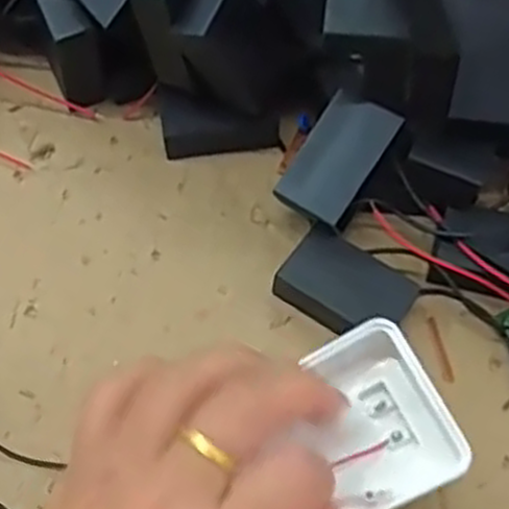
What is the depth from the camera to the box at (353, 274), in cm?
31.2
